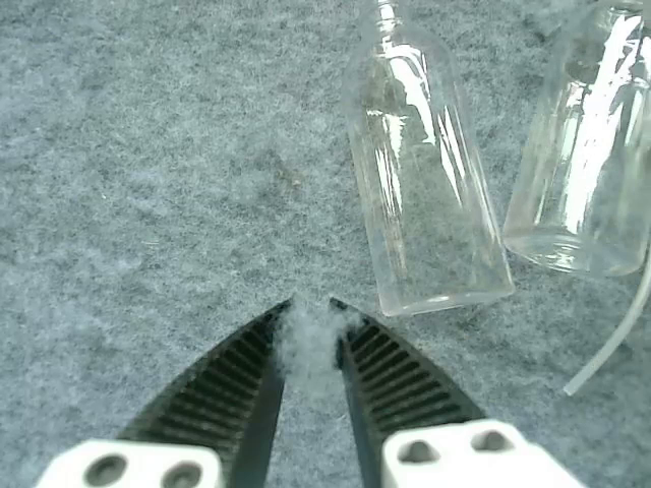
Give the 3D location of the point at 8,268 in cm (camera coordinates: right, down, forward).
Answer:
(-11.8, 0.9, 17.2)

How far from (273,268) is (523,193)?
10.0 cm

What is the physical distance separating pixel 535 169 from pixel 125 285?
0.162 meters

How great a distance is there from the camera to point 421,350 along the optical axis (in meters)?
0.166

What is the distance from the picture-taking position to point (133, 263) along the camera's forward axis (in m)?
0.172

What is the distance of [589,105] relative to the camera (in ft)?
0.531

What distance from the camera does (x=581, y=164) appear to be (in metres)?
0.172

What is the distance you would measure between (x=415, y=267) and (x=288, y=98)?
0.278ft

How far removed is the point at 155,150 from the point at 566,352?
0.562ft

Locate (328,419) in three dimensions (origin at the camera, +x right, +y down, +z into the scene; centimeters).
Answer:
(0.1, 6.1, 16.0)

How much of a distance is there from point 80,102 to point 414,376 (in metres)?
0.168

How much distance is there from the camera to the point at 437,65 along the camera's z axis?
187 millimetres

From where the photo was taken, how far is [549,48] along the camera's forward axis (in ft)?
0.623

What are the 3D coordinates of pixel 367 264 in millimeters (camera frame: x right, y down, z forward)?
(16, 8, 172)

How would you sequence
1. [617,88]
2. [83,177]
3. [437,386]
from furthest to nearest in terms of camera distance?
1. [83,177]
2. [617,88]
3. [437,386]

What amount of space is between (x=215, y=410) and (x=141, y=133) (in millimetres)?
129

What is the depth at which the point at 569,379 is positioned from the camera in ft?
0.536

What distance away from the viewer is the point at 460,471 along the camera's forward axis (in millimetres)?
71

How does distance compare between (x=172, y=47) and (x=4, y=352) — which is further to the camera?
(x=172, y=47)

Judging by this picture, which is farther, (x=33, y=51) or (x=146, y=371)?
(x=33, y=51)

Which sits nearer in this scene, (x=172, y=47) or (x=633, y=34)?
(x=633, y=34)

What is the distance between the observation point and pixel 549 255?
17.2cm

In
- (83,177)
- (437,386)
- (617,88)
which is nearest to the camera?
(437,386)
